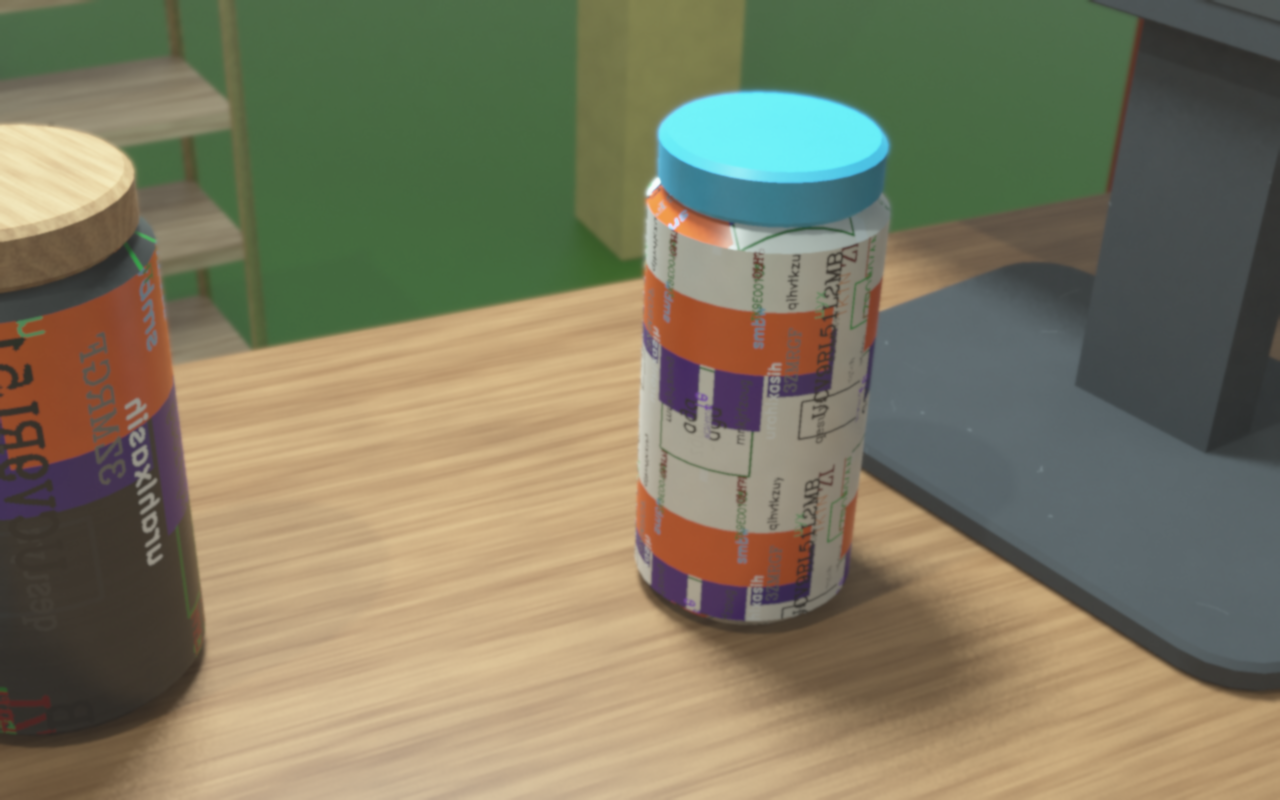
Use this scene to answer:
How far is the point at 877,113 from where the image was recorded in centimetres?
337.1

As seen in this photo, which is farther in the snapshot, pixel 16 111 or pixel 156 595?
pixel 16 111

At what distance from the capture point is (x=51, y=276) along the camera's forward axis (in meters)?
0.367

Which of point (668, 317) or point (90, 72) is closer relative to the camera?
point (668, 317)

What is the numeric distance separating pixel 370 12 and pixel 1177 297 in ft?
11.527

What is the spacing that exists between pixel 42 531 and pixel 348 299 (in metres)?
2.226

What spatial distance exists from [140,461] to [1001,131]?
120.98 inches

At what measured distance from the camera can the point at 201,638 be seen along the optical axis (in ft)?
1.481

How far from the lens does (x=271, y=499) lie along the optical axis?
20.65 inches

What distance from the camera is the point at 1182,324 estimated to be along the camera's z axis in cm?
53.9

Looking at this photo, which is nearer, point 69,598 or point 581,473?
point 69,598

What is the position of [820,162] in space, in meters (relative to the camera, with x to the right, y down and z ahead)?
(0.045, -0.059, 0.410)

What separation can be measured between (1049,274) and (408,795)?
0.365 meters

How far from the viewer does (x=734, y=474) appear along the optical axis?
44.4 centimetres

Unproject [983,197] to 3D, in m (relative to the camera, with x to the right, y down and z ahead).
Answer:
(0.628, -0.370, 3.012)

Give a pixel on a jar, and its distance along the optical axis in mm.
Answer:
(757, 352), 424 mm

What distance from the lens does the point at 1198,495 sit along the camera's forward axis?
525 millimetres

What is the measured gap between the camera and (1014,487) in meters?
0.525
